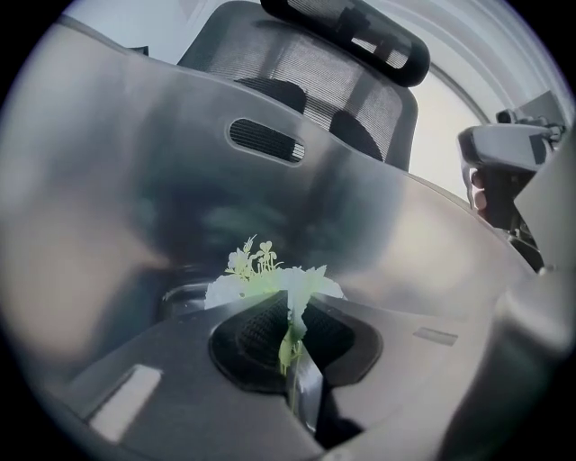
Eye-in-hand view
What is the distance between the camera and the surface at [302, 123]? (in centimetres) ~11.9 cm
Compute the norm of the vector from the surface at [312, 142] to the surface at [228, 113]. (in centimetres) ~9.0 cm
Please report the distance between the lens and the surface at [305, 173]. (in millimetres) ~155 mm
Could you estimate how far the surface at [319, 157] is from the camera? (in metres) ~0.149 m
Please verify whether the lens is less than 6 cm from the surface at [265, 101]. nope
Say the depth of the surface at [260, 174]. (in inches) ~5.3 in
